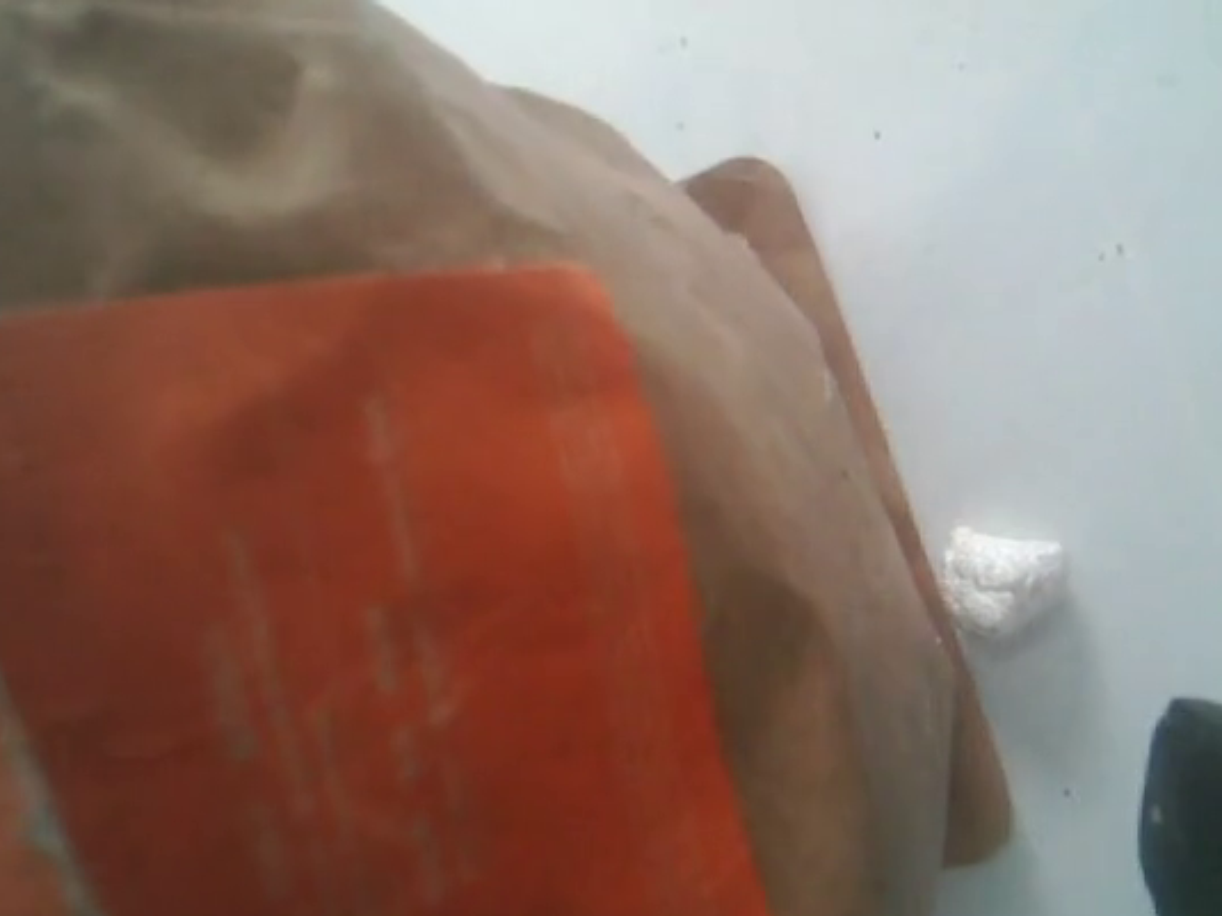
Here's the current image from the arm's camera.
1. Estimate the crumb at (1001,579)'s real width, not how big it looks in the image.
2 cm
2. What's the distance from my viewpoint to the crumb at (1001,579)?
18 cm
